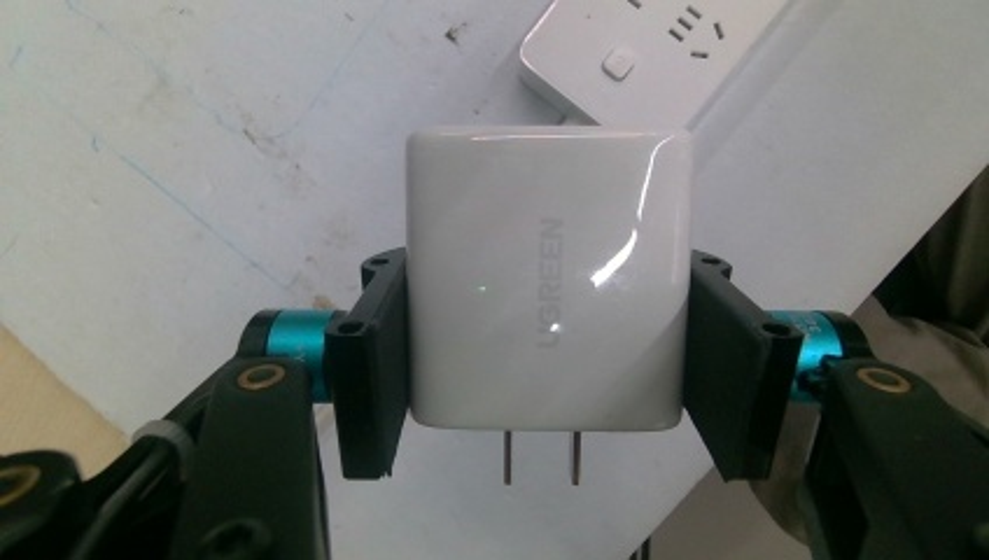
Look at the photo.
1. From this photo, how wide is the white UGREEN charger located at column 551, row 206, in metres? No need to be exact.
0.05
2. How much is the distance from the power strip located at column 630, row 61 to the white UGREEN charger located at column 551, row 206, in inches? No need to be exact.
7
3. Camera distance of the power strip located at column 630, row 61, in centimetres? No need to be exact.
23
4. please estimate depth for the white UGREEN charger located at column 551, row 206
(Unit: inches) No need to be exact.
3
